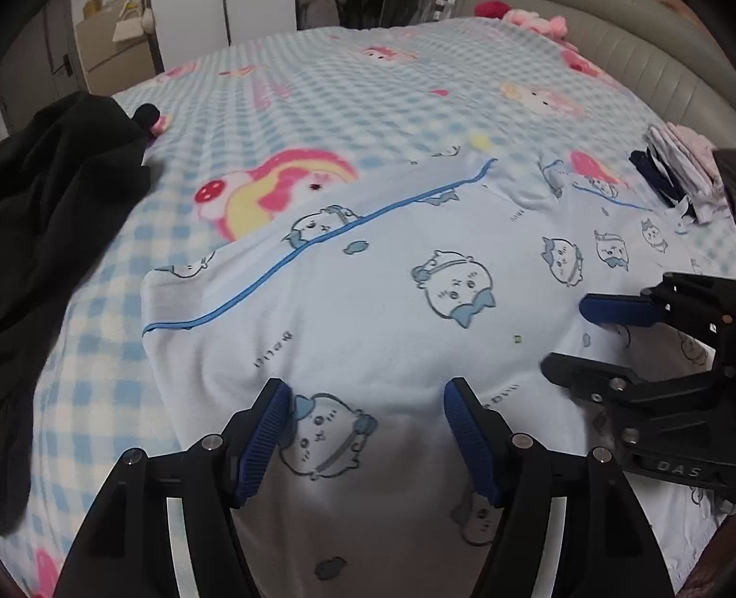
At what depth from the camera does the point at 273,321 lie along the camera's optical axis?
0.384 feet

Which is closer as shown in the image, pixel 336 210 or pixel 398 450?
pixel 398 450

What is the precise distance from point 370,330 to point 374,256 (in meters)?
0.037

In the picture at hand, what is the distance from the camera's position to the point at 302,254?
13.5 centimetres

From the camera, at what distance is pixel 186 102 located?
35.8cm

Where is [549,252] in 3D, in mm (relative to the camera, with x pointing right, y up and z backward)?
(110, 28, -152)

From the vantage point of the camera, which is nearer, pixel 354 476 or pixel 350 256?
pixel 354 476

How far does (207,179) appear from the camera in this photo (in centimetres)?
19.5

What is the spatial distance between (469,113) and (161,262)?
1.050ft

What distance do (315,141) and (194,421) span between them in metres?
0.222

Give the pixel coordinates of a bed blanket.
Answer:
[322, 86]

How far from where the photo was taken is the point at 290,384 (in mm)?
104

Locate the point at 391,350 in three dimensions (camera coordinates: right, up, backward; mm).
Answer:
(9, -19, -109)

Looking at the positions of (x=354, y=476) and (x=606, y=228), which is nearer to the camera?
(x=354, y=476)

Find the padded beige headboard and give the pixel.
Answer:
(657, 53)

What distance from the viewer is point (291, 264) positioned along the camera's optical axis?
0.132 metres

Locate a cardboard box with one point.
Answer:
[112,53]

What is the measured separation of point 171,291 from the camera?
12.6cm

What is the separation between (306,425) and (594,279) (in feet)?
0.586

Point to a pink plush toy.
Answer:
[537, 16]

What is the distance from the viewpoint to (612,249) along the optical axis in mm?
161
